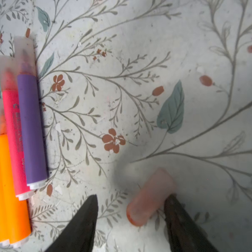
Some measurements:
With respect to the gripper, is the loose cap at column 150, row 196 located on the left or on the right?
right
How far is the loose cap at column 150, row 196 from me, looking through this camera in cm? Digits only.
9.6
